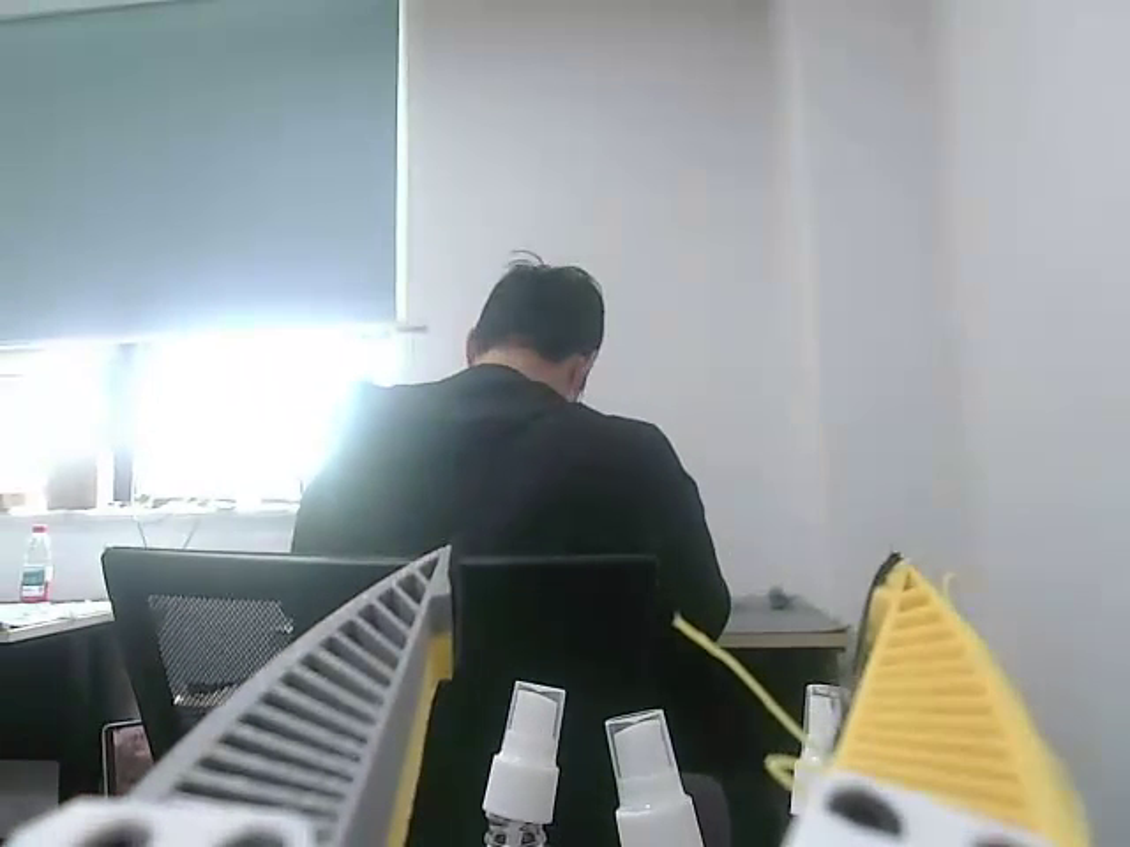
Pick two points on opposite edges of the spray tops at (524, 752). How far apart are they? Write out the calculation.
True size ~ 1.9 cm
Edge pixels: (501, 749), (556, 756)
Size in the image = sqrt((556 - 501)**2 + (756 - 749)**2) = 55 px
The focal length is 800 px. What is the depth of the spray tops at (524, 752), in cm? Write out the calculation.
Depth = focal length * true size / size in the image = 800 * 1.9 / 55 = 27.6 cm
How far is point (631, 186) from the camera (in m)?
2.085
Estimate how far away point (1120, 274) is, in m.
1.177
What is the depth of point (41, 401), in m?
2.536
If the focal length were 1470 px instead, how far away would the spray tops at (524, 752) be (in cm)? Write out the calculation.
Depth = focal length * true size / size in the image = 1470 * 1.9 / 55 = 50.8 cm
